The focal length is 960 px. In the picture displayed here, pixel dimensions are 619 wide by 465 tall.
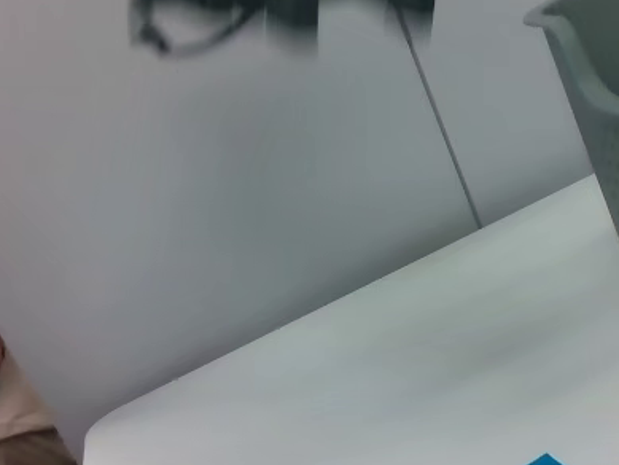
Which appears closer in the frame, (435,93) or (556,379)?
(556,379)

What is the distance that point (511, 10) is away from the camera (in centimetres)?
81.5

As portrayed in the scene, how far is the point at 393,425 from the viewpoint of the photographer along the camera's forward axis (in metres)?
0.575

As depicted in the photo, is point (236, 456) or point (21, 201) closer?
point (236, 456)

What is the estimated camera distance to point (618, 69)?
52.3cm

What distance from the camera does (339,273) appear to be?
2.739ft

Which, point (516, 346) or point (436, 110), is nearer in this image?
point (516, 346)

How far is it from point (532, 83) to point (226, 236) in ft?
0.973

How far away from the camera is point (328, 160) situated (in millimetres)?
812

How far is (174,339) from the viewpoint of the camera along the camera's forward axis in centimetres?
81.6

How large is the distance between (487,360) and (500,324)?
0.046 meters

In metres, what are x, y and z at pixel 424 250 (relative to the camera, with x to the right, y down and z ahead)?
(0.101, 0.016, 0.848)

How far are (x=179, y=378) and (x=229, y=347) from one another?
48mm

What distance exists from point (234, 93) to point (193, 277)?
156 mm

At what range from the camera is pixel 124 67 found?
0.762m

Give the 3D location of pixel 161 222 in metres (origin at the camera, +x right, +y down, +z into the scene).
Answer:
(-0.119, -0.008, 0.793)

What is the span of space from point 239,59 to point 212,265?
16.9cm

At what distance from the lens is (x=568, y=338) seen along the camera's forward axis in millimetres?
581

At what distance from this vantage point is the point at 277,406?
2.194 ft

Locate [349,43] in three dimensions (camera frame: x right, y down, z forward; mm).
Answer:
(33, -155, 794)

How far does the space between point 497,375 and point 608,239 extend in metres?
0.173
